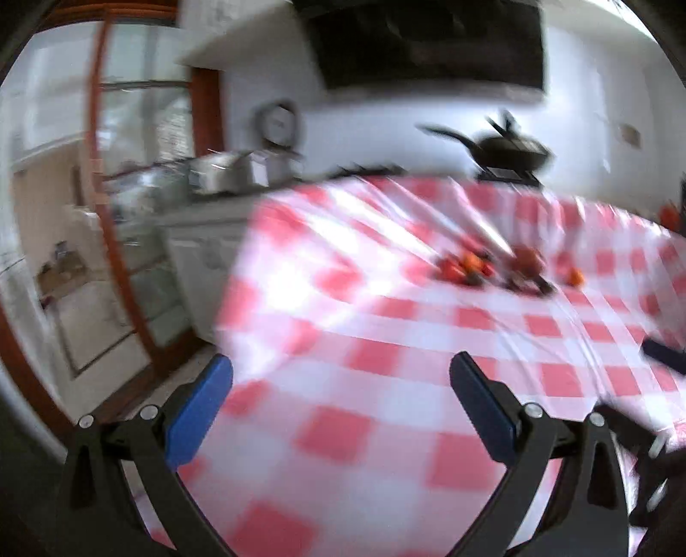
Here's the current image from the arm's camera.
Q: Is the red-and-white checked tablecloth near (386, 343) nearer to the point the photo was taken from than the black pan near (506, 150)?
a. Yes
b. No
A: a
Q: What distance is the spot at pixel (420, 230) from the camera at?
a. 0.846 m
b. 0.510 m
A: b
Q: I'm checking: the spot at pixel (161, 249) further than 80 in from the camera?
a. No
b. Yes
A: a
